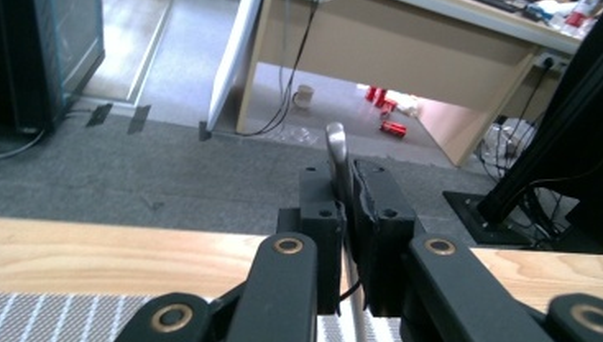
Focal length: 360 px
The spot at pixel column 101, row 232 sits 0.2 meters from the camera.
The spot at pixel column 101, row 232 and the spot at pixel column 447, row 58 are 1.5 meters apart.
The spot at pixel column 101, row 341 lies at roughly 0.2 meters from the camera.
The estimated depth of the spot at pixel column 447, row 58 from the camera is 1.5 meters.
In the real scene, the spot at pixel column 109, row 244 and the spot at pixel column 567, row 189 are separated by 1.6 meters, point to point.
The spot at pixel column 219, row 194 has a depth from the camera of 1.2 meters.
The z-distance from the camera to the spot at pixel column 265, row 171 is 1.4 meters.
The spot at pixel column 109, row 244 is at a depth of 0.2 meters.
